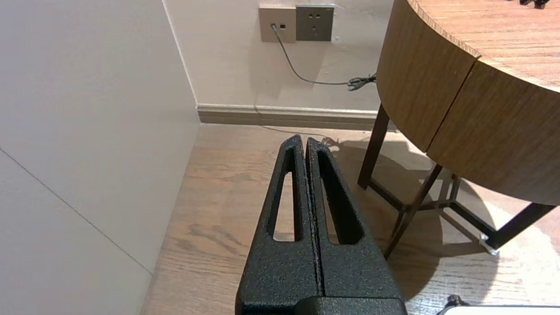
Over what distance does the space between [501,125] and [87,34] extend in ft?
1.87

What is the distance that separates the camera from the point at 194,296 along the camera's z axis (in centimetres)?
72.5

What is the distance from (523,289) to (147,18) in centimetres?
101.8

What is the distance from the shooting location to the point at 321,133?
1.01m

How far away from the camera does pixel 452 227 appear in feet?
2.63

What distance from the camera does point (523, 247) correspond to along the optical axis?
75.7 cm

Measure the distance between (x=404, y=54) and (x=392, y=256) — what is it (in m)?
0.55

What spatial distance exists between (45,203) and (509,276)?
92.3 centimetres

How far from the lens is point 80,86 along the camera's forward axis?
1.576ft

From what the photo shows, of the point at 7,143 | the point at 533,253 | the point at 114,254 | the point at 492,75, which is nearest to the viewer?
the point at 492,75

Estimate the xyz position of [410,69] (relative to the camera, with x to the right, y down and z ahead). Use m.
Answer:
(0.155, -0.105, 0.377)

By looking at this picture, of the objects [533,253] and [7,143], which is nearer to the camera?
[7,143]

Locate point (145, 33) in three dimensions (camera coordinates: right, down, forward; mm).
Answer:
(-282, -260, 658)

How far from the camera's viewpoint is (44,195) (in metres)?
0.42

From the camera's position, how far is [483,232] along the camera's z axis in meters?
0.76

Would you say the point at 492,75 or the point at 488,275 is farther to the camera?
the point at 488,275

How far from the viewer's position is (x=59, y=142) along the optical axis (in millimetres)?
444

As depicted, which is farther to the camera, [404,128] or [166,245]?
[166,245]

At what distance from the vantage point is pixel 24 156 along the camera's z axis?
0.39 m

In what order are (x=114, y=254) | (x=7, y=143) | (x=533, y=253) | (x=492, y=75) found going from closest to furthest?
(x=492, y=75) → (x=7, y=143) → (x=114, y=254) → (x=533, y=253)

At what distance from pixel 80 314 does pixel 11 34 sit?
1.406 feet

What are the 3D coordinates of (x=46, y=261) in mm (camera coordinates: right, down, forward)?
(-325, 145, 434)

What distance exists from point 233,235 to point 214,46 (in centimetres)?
48.8
